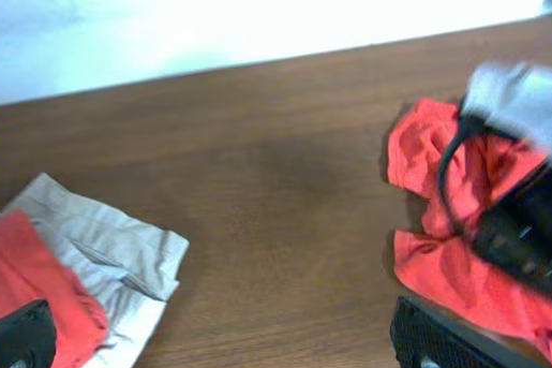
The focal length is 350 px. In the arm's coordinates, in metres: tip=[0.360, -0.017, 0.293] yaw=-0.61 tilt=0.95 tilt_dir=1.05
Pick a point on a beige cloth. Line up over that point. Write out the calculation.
Beige cloth: at (121, 253)
Spot straight below the gripper: (258, 361)
Error right in the picture ~ -0.153 m
Error up in the picture ~ 0.110 m
Picture right, in the arm's axes = (cos(yaw), sin(yaw)) = (cos(-0.61), sin(-0.61)) = (0.820, -0.573)
Picture up, in the arm's axes = (-sin(yaw), cos(yaw)) = (0.573, 0.820)
Move = error right * picture right + error up * picture up = -0.153 * (0.820, -0.573) + 0.110 * (0.573, 0.820) = (-0.062, 0.178) m
New position = tip + move = (0.360, -0.017) + (-0.062, 0.178) = (0.298, 0.161) m
Length of the move = sqrt((-0.062)**2 + 0.178**2) = 0.188 m
Lined up before moving (within 0.02 m)? 0.188 >= 0.02, so no
